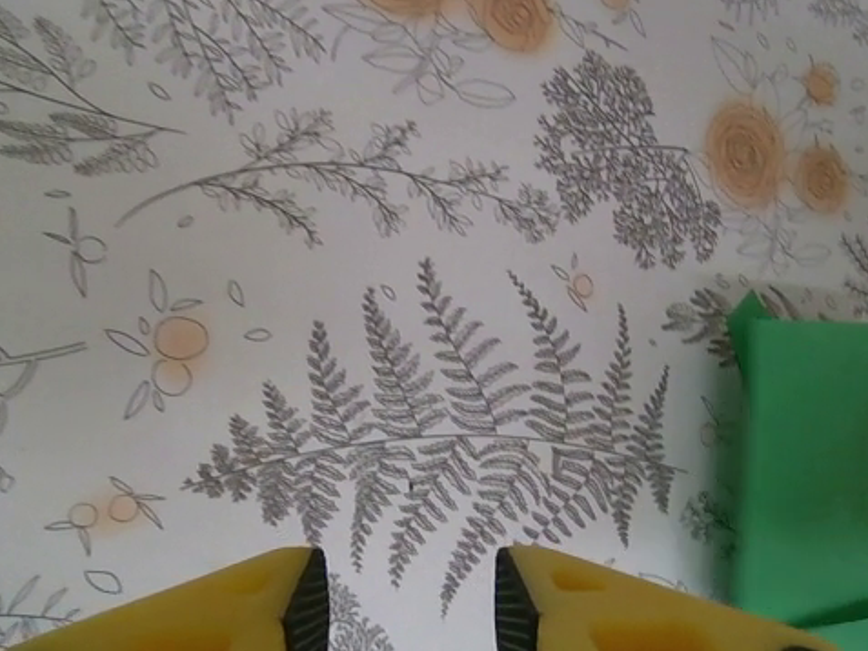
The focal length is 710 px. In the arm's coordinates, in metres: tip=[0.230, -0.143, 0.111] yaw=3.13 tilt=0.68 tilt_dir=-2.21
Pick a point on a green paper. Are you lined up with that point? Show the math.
Green paper: at (827, 508)
Spot straight below the gripper: (248, 479)
Error right in the picture ≈ 0.191 m
Error up in the picture ≈ -0.022 m
Picture right, in the arm's axes = (cos(yaw), sin(yaw)) = (cos(3.13), sin(3.13)) = (-1.000, 0.012)
Picture up, in the arm's axes = (-sin(yaw), cos(yaw)) = (-0.012, -1.000)
Move = error right × picture right + error up × picture up = 0.191 × (-1.000, 0.012) + (-0.022) × (-0.012, -1.000) = (-0.191, 0.024) m
Goal = tip + move = (0.230, -0.143) + (-0.191, 0.024) = (0.039, -0.119) m
Length of the move = √((-0.191)² + 0.024²) = 0.193 m
Lined up (within 0.02 m)? 0.193 ≥ 0.02, so no
